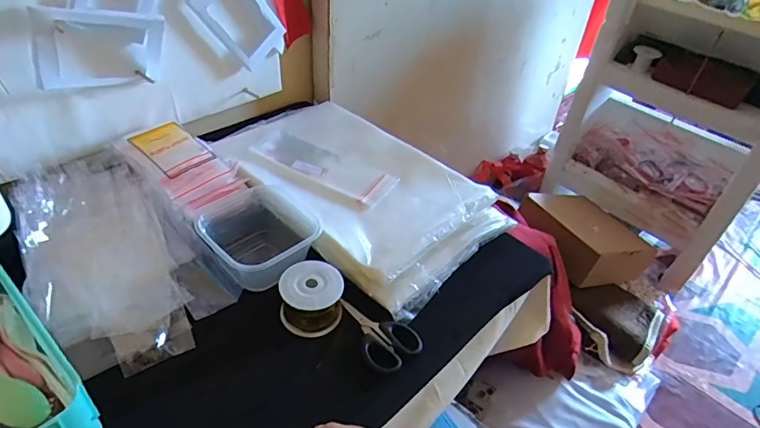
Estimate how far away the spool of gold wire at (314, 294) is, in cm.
52.0
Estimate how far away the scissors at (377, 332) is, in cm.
52.1
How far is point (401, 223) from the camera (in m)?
0.655
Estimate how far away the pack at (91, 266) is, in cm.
54.1
